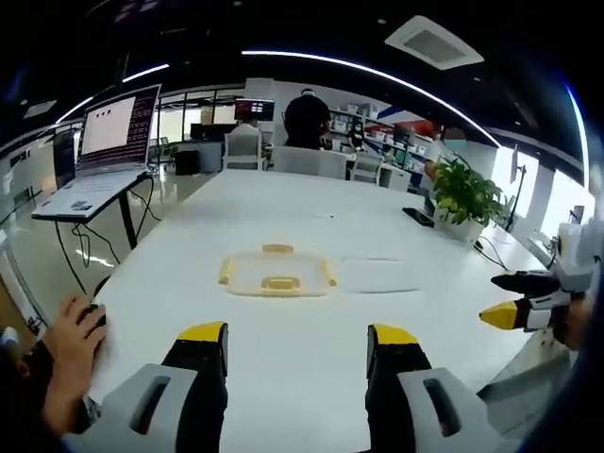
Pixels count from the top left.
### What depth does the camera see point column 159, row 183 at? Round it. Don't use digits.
Three hundred thirty centimetres

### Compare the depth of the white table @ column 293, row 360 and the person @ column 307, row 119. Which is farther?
The person

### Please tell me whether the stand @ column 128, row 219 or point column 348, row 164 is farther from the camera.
Point column 348, row 164

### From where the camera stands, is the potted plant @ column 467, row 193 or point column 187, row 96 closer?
The potted plant @ column 467, row 193

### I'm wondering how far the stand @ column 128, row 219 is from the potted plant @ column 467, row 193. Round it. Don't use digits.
One hundred twenty-six centimetres

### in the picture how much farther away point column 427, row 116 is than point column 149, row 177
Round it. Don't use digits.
Four hundred twenty-one centimetres

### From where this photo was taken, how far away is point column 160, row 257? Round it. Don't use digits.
Thirty-four centimetres

